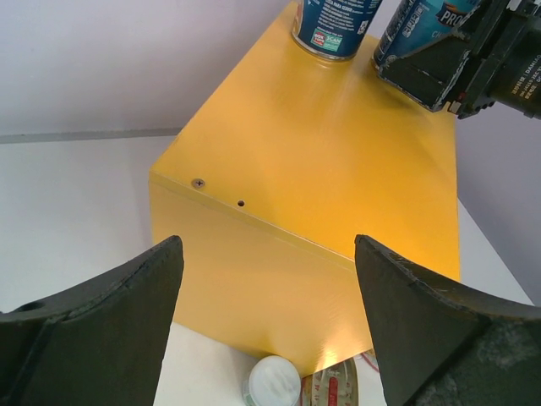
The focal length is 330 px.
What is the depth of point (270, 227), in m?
0.230
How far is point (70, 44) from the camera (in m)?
0.524
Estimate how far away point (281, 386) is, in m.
0.425
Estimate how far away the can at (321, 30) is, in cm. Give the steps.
Physical size ≈ 8.2 cm
Endpoints: (292, 30), (366, 30)
Apparent size = 366 − 292 = 74 px
Depth = focal length × physical size / apparent size = 330 × 8.2 / 74 = 36.6 cm
